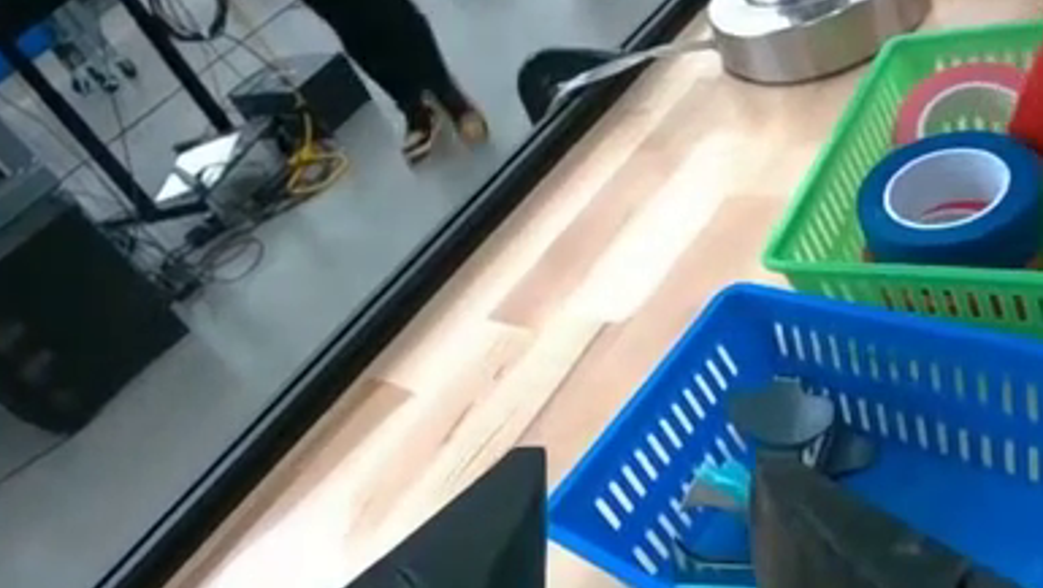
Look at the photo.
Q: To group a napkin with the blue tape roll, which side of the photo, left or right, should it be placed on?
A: Right.
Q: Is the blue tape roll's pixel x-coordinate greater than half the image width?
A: Yes.
